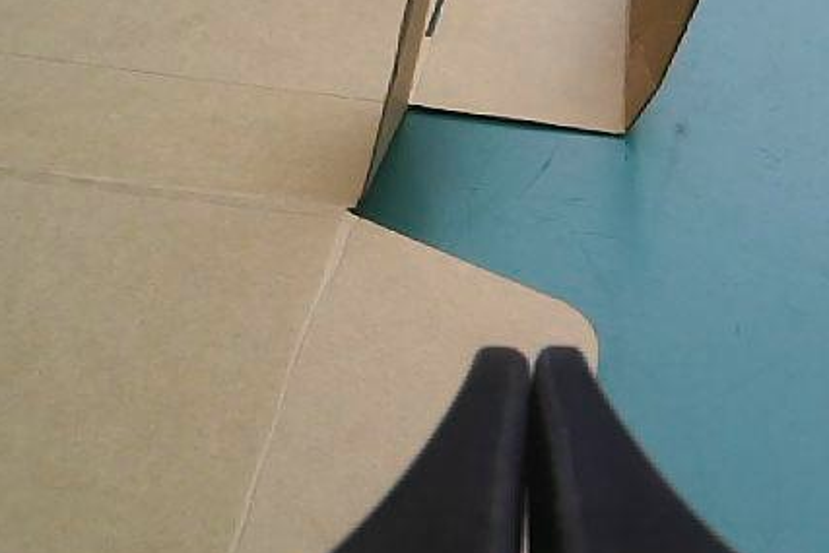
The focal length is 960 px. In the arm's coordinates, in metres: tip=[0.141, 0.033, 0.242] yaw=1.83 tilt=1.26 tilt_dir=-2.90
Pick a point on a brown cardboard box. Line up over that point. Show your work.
Brown cardboard box: pixel (160, 406)
Going straight down, the gripper lands: below the image
Offset right in the image ≈ -0.108 m
Offset up in the image ≈ 0.117 m
Image right, in the arm's axes = (cos(yaw), sin(yaw)) = (cos(1.83), sin(1.83)) = (-0.256, 0.967)
Image up, in the arm's axes = (-sin(yaw), cos(yaw)) = (-0.967, -0.256)
Move = offset right × image right + offset up × image up = -0.108 × (-0.256, 0.967) + 0.117 × (-0.967, -0.256) = (-0.085, -0.134) m
Goal = tip + move = (0.141, 0.033) + (-0.085, -0.134) = (0.056, -0.101) m
Length of the move = √((-0.085)² + (-0.134)²) = 0.159 m
Lined up before the move (within 0.02 m)? 0.159 ≥ 0.02, so no
